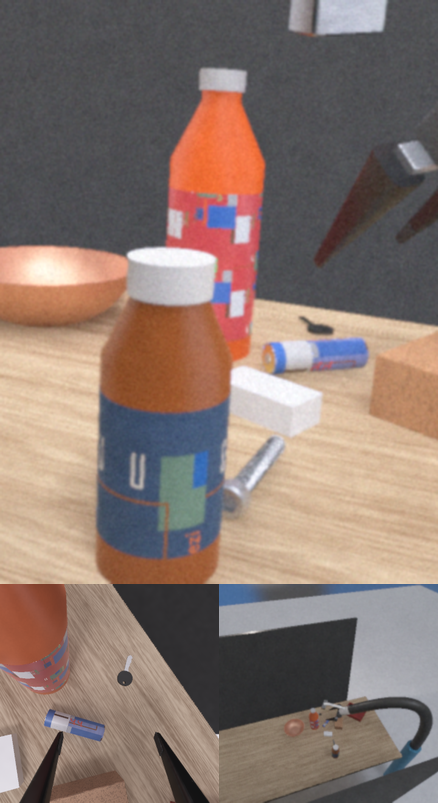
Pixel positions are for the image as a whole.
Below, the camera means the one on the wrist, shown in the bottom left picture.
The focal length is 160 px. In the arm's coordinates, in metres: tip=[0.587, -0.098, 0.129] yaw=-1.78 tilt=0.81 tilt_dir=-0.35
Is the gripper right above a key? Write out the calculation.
Key: at (125, 674)
Going straight down, the gripper lands at: (97, 730)
Error right in the image ≈ 0.042 m
Error up in the image ≈ 0.074 m
Image right, in the arm's axes = (cos(yaw), sin(yaw)) = (cos(-1.78), sin(-1.78)) = (-0.208, -0.978)
Image up, in the arm's axes = (-sin(yaw), cos(yaw)) = (0.978, -0.208)
Move = error right × image right + error up × image up = 0.042 × (-0.208, -0.978) + 0.074 × (0.978, -0.208) = (0.064, -0.056) m
Target = tip + move = (0.587, -0.098) + (0.064, -0.056) = (0.651, -0.154) m
Distance to move = √(0.064² + (-0.056)²) = 0.085 m
Lined up (within 0.02 m)? 0.085 ≥ 0.02, so no
